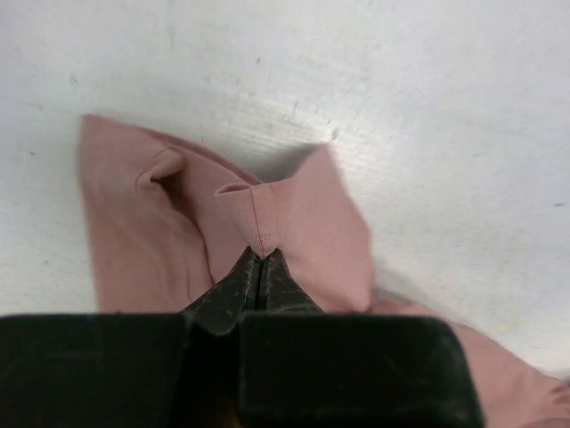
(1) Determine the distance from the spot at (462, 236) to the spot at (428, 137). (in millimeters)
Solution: ~81 millimeters
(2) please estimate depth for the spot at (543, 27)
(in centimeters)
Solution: ~24.5 centimeters
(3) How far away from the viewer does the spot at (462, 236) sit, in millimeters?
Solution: ~266 millimeters
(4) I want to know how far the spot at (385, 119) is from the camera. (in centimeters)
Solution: ~24.0 centimeters
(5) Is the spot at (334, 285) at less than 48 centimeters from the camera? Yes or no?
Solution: yes
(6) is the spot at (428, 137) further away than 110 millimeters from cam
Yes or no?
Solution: yes
